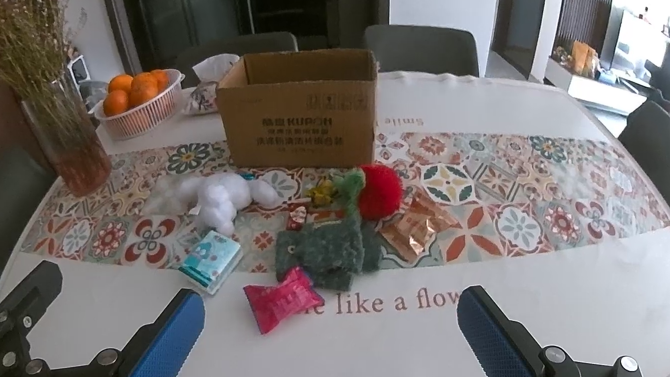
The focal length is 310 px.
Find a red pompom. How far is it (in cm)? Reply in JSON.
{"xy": [380, 200], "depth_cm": 38.3}
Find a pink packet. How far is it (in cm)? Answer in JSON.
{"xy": [293, 295], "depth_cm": 31.9}
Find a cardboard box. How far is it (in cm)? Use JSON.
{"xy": [290, 109], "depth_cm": 42.0}
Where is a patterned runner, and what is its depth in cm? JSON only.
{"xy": [521, 196], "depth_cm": 43.7}
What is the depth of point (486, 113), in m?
0.620
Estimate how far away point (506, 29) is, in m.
2.962
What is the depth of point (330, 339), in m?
0.307
